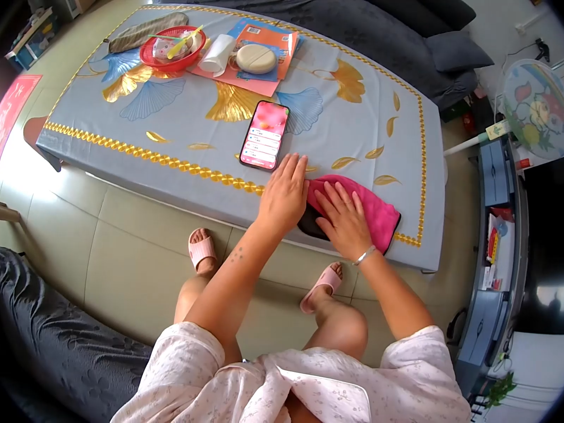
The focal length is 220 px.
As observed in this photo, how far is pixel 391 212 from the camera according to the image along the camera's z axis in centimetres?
48.3

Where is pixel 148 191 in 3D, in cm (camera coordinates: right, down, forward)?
(-27.5, -3.9, 38.8)

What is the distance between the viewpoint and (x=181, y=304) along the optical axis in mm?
356

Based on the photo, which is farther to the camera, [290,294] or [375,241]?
[290,294]

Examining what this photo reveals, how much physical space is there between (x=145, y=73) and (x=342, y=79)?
55.0cm

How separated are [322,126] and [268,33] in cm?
36.2

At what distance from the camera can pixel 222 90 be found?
438 millimetres

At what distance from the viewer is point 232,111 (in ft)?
1.433

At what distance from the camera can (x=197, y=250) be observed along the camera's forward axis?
757 mm

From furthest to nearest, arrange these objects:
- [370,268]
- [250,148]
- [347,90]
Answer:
1. [347,90]
2. [250,148]
3. [370,268]

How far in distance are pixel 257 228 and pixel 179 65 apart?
427 millimetres

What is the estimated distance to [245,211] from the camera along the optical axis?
424 millimetres

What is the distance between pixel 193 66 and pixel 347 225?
1.742 feet

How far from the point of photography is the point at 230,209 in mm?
416

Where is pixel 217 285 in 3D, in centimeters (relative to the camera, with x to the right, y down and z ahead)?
(-9.4, 10.9, 29.5)

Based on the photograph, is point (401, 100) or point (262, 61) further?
point (401, 100)

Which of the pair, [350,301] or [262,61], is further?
[350,301]

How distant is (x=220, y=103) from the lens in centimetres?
43.4

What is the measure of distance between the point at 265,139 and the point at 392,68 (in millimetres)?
1034

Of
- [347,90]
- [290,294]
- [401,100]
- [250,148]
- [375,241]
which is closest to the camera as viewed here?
[250,148]

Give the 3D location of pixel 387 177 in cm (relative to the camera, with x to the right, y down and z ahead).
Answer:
(27.3, -8.7, 51.4)

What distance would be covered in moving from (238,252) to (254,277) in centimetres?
4.7

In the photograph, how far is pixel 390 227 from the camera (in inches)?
18.73
